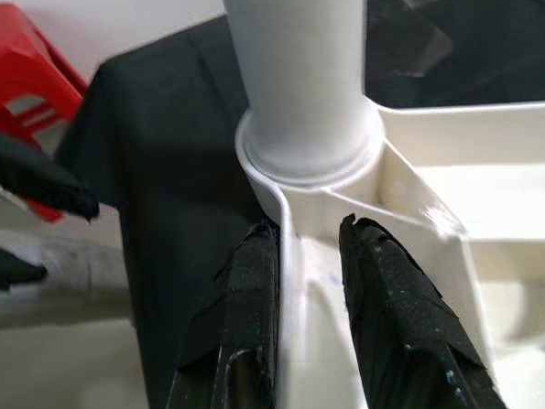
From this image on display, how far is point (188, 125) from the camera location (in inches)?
10.53

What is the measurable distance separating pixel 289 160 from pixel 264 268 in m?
0.076

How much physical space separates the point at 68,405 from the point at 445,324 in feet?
3.190

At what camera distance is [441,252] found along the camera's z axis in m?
0.142

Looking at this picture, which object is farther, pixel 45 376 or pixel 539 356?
pixel 45 376

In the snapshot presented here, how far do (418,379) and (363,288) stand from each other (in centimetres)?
2.1

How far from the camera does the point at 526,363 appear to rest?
14.9 cm

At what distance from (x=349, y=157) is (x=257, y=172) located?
0.038 m

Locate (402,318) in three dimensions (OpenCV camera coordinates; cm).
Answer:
(2.2, 2.0, 6.4)

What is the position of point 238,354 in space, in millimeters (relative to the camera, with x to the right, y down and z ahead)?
(-5, 24, 60)

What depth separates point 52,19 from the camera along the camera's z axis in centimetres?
87.8

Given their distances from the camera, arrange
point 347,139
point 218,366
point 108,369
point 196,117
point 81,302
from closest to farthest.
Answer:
point 218,366, point 347,139, point 196,117, point 81,302, point 108,369

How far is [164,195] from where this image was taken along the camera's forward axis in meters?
0.231

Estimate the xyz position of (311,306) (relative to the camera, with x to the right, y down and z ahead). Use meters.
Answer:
(0.016, 0.041, 0.150)

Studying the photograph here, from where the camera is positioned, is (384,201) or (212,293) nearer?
(212,293)

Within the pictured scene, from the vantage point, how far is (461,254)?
0.457 ft

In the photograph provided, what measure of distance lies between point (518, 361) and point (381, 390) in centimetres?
11.7

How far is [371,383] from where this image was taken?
0.073 m

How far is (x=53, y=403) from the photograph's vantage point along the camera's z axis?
2.679 ft

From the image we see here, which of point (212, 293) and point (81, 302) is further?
point (81, 302)

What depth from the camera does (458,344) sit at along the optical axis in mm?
61

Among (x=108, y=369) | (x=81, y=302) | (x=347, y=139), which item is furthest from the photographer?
(x=108, y=369)

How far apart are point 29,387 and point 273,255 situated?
0.995 m
